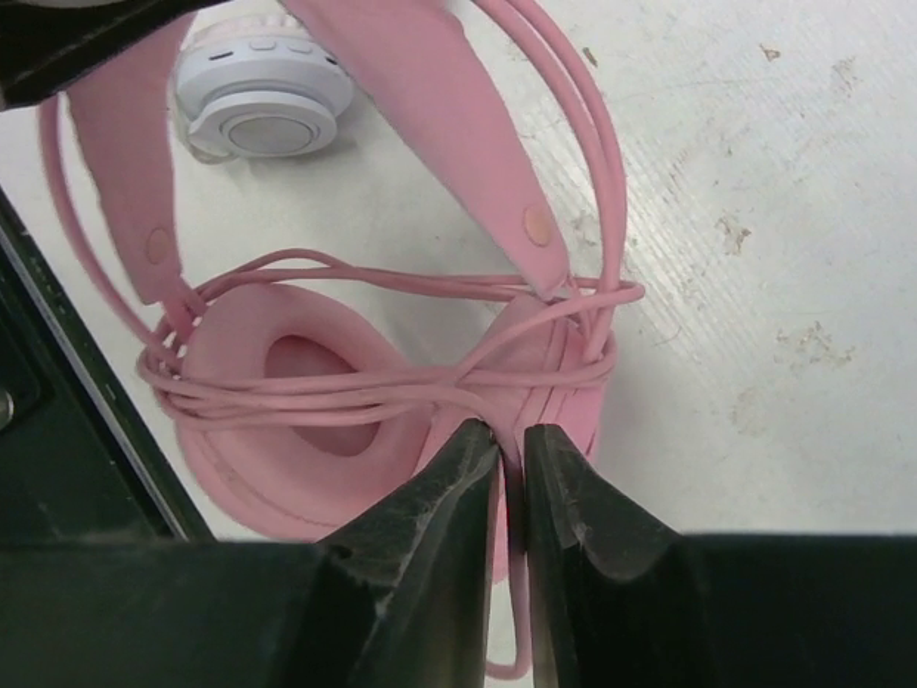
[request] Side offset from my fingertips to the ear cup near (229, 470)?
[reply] About 3.8 in to the left.
